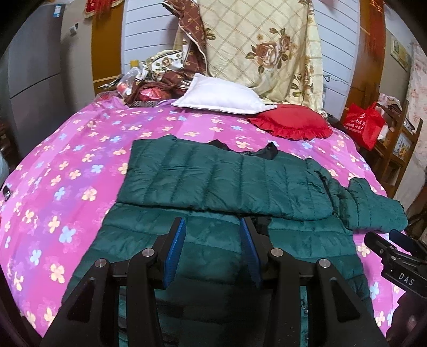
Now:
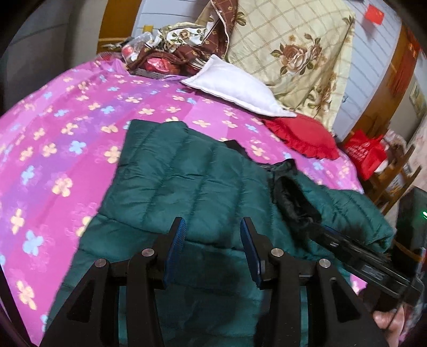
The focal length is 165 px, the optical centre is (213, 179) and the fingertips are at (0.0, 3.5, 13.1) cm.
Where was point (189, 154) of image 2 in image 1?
[175, 154]
